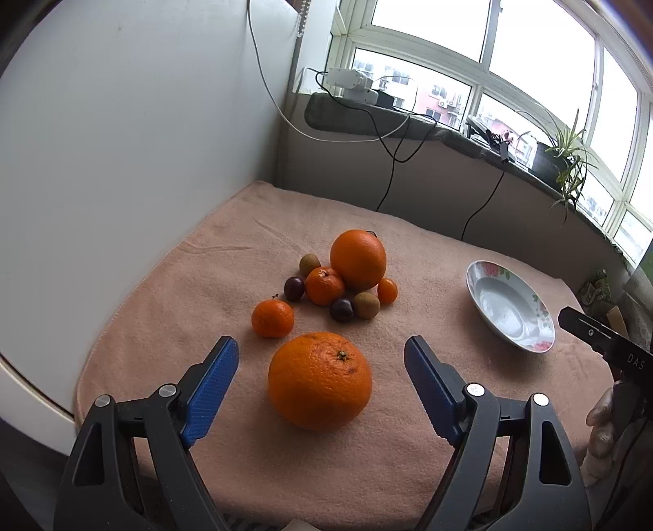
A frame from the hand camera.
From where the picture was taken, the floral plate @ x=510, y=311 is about thirty centimetres away.
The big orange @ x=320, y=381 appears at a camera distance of fourteen centimetres.
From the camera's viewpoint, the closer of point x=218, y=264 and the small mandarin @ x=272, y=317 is the small mandarin @ x=272, y=317.
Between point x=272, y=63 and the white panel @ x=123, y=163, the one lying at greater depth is point x=272, y=63.
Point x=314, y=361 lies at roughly fifteen centimetres from the camera.
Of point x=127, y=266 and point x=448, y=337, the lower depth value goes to point x=127, y=266.
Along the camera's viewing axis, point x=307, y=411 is fourteen centimetres out.
